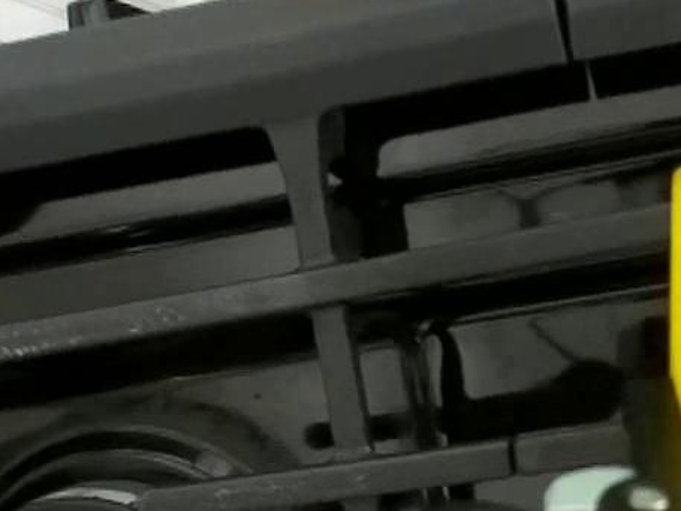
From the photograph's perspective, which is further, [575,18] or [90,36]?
[90,36]

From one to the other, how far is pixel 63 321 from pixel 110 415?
70 mm

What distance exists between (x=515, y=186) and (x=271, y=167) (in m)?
0.070

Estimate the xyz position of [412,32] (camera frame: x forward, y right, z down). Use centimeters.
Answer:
(28.2, 1.9, -5.6)

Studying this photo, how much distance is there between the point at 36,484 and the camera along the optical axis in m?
0.378

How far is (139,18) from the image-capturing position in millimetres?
316

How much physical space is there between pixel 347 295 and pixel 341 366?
19 millimetres

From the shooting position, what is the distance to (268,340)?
13.85 inches

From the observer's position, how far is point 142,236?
35.1 cm

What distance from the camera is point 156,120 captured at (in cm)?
30.7

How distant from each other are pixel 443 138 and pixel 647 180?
60mm

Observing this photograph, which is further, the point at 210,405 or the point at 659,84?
the point at 210,405

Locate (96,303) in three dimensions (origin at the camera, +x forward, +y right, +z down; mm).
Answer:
(360, -73, 15)

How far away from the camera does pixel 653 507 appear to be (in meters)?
0.120

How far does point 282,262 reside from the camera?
338mm

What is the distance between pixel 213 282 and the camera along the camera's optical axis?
34.6 centimetres

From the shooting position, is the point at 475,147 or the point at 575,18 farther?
the point at 475,147

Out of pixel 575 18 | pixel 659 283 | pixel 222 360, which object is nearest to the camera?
pixel 575 18

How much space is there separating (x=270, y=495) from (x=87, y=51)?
0.417 ft

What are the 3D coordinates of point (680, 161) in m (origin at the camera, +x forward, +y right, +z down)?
(0.304, 0.096, -0.028)

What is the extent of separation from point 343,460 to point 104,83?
0.383 ft

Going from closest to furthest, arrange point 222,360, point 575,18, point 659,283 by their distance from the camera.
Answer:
point 575,18
point 659,283
point 222,360

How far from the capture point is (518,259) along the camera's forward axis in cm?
27.1
